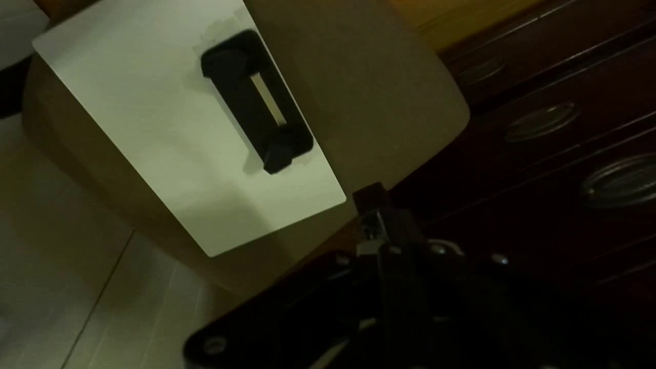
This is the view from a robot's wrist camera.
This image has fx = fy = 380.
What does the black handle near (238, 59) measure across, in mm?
60 millimeters
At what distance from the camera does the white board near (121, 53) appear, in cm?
35.7 centimeters
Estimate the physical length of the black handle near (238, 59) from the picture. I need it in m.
0.129 meters
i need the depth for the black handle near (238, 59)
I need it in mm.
348 millimeters
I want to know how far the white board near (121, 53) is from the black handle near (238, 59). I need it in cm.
11.3 centimeters
